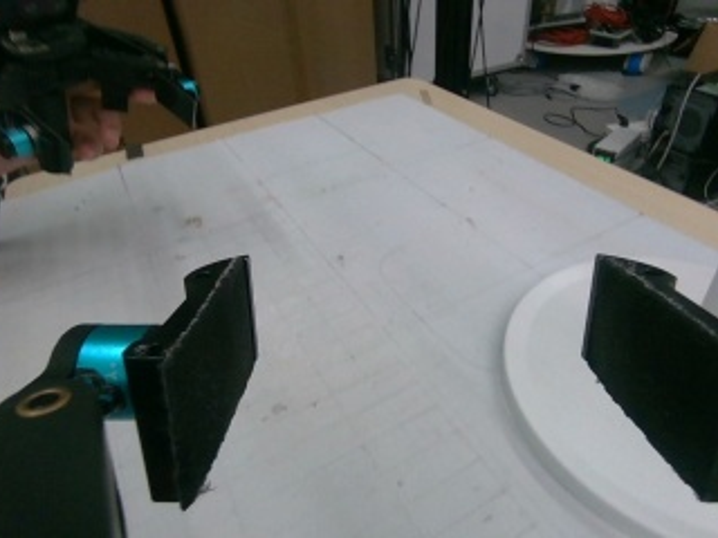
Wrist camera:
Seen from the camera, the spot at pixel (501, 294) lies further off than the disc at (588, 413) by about 3.7 inches.
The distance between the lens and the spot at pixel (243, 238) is 16.9 inches.
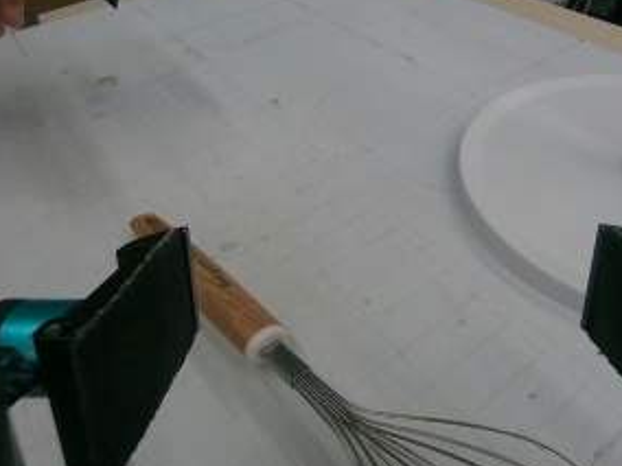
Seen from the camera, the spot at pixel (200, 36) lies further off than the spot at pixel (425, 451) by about 11.0 inches.
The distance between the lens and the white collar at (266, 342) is 7.6 inches.
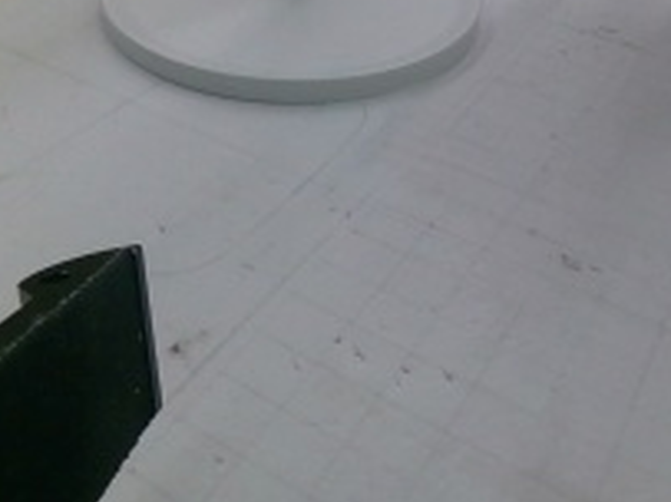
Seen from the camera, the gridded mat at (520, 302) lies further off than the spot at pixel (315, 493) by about 2.0 inches.
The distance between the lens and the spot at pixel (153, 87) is 13.9 inches.
